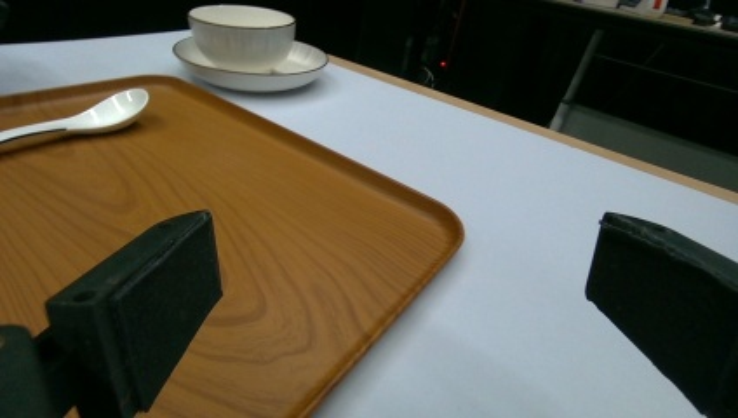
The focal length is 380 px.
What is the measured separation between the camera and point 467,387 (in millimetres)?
156

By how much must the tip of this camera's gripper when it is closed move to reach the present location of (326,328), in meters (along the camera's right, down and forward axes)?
(-0.027, 0.046, 0.054)

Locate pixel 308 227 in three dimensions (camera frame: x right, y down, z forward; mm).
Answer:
(-34, 11, 215)

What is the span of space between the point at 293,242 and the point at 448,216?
9.6 centimetres

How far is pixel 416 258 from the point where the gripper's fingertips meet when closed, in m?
0.10

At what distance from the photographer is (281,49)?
384mm

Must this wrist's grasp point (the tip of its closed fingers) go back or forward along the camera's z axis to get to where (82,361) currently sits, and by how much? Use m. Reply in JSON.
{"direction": "back", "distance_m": 0.056}

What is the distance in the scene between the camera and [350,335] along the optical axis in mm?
166

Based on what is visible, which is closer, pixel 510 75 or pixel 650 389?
pixel 650 389

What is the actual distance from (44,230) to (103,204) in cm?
2.8

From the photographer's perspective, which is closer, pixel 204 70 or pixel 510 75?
pixel 204 70

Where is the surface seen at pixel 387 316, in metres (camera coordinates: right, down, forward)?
(0.009, 0.050, 0.177)

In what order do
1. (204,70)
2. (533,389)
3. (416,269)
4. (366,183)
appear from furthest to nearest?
(204,70) → (366,183) → (416,269) → (533,389)

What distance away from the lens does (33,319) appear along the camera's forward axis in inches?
5.83

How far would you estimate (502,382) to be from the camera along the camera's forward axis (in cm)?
16.0

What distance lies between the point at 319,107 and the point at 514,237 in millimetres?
205

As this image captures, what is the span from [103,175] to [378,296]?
0.592ft

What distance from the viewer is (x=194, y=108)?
0.31 metres

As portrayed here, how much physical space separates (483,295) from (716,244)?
7.96 inches

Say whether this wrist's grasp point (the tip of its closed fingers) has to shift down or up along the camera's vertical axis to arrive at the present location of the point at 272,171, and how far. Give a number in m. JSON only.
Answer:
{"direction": "up", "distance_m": 0.031}

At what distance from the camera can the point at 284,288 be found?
0.588ft

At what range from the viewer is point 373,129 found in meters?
0.32

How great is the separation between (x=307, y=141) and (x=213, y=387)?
176 millimetres

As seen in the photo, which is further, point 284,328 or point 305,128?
point 305,128

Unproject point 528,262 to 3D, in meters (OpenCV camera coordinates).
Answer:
(0.094, 0.032, 0.222)

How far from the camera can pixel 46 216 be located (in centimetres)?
19.3

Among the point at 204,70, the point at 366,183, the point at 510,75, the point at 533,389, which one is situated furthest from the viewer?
the point at 510,75
